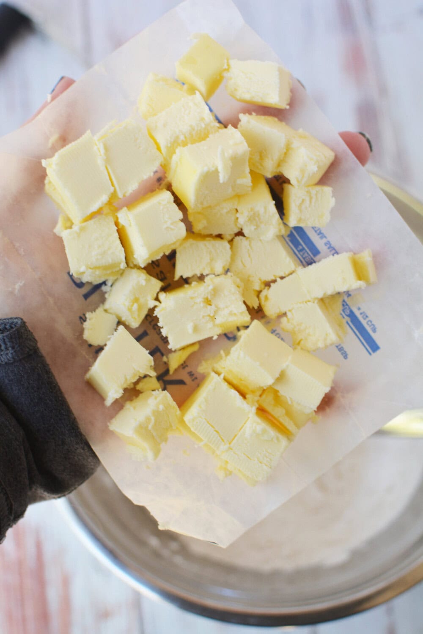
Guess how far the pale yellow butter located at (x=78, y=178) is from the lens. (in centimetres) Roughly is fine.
24 cm
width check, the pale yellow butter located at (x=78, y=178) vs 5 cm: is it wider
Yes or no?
No
